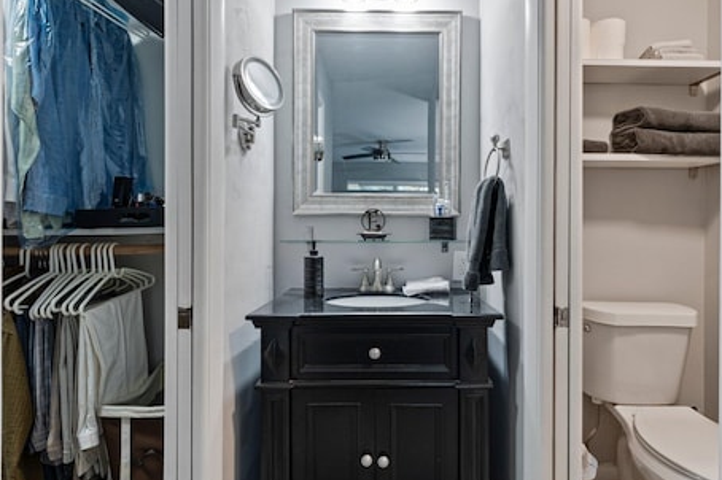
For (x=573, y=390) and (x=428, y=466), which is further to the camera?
(x=428, y=466)

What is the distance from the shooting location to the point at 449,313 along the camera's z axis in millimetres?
1707

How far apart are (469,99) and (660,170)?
906 mm

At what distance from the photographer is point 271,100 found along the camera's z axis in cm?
183

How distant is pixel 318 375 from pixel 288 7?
1.68 meters

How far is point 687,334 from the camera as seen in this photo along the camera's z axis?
78.2 inches

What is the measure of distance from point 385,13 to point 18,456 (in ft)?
7.27

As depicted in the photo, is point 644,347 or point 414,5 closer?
point 644,347

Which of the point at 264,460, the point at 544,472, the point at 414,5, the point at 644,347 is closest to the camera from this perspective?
the point at 544,472

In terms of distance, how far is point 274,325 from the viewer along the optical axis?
1699 millimetres

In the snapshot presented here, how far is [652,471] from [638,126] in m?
1.29

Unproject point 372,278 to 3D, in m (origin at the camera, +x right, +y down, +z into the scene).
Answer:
(0.06, 0.18, 2.29)

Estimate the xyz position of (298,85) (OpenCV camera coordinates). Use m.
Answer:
(-0.28, -0.71, 2.38)

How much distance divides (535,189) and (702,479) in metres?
0.96

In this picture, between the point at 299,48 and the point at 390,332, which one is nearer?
the point at 390,332

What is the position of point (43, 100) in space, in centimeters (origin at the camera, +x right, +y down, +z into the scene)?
(-104, -46, 175)

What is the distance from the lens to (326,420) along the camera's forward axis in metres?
1.70

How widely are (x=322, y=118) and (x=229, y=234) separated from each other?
0.97m

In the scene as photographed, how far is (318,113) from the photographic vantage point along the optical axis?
2389 mm

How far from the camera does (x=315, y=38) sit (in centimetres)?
239

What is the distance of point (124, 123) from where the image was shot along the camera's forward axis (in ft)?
6.53

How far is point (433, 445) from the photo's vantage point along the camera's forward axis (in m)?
1.68

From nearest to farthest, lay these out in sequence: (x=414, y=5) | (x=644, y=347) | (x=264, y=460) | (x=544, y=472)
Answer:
(x=544, y=472)
(x=264, y=460)
(x=644, y=347)
(x=414, y=5)
